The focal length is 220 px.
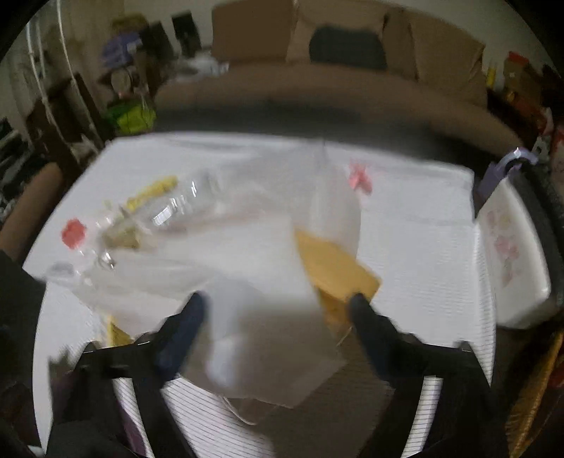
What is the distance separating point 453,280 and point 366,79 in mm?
848

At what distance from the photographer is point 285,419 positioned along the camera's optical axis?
0.12 metres

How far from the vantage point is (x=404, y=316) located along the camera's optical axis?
16.5 cm

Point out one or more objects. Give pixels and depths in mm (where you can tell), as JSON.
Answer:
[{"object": "orange-brown packet", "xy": [338, 264], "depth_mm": 141}, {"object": "white container", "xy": [510, 254]}]

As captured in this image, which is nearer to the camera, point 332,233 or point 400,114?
point 332,233

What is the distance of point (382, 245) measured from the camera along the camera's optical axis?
8.29 inches

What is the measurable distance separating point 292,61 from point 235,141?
0.97 m

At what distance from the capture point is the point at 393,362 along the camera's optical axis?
0.186 feet

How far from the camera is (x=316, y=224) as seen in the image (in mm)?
162

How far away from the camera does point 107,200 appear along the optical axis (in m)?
0.31

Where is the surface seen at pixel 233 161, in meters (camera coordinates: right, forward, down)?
(-0.066, 0.313, -0.110)

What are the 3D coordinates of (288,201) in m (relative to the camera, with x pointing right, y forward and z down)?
(0.009, 0.174, -0.026)

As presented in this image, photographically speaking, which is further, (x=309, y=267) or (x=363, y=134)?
(x=363, y=134)

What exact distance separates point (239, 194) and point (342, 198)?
0.307 ft

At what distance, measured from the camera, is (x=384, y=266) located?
196 millimetres

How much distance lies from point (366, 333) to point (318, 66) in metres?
1.07

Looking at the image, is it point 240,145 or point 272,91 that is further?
point 272,91

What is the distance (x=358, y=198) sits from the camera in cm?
24.1
